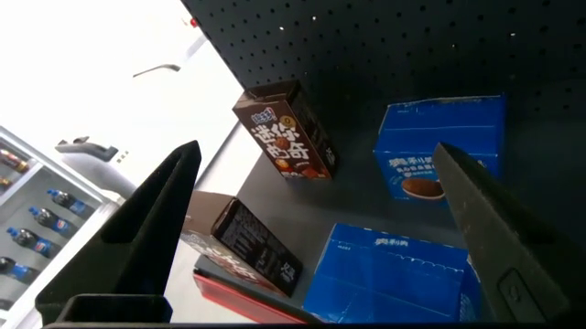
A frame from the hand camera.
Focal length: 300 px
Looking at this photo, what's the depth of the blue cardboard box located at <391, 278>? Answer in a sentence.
The blue cardboard box located at <391, 278> lies at roughly 8.5 in from the camera.
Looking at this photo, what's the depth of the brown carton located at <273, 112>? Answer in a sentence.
The brown carton located at <273, 112> lies at roughly 14.5 in from the camera.
